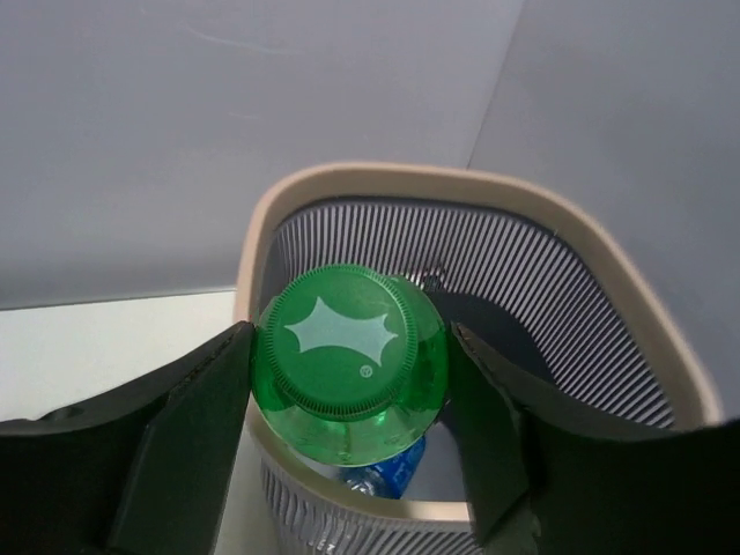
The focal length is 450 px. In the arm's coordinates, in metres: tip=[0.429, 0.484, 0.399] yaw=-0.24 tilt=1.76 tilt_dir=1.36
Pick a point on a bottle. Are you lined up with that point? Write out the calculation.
Bottle: at (350, 363)
Going straight down, the gripper lands at: (351, 334)
Error right in the picture: about -0.001 m
Error up in the picture: about -0.022 m
Picture right, in the arm's axes = (cos(yaw), sin(yaw)) = (cos(-0.24), sin(-0.24)) = (0.971, -0.238)
Picture up, in the arm's axes = (-sin(yaw), cos(yaw)) = (0.238, 0.971)
Move = error right * picture right + error up * picture up = -0.001 * (0.971, -0.238) + (-0.022) * (0.238, 0.971) = (-0.006, -0.021) m
New position = tip + move = (0.429, 0.484) + (-0.006, -0.021) = (0.423, 0.463) m
Distance to move = sqrt((-0.006)^2 + (-0.021)^2) = 0.022 m
Lined up (within 0.02 m)? 0.022 >= 0.02, so no
